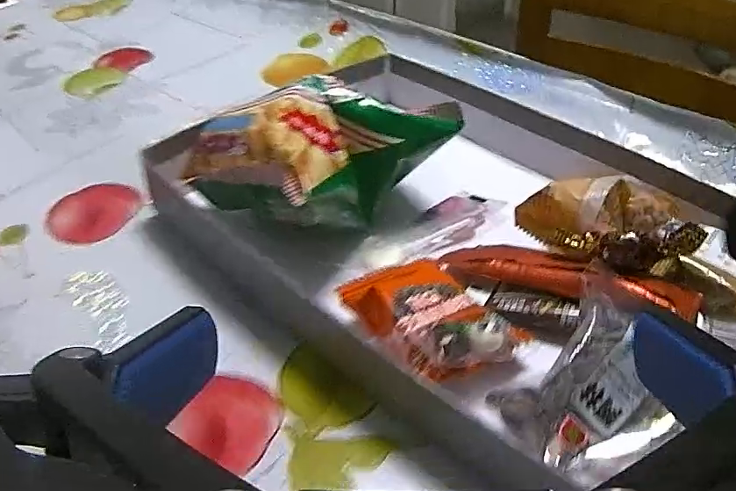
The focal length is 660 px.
### Before the grasp: does the green chip bag fit within a 180 mm grip aperture? (yes/no)
Yes

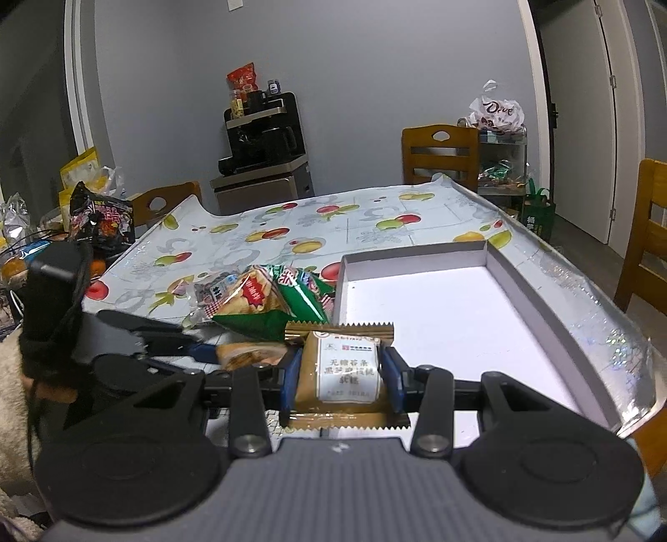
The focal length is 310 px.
### Before the grasp: does the white label located at column 348, row 377 fit within a 10 mm grip aperture? (yes/no)
No

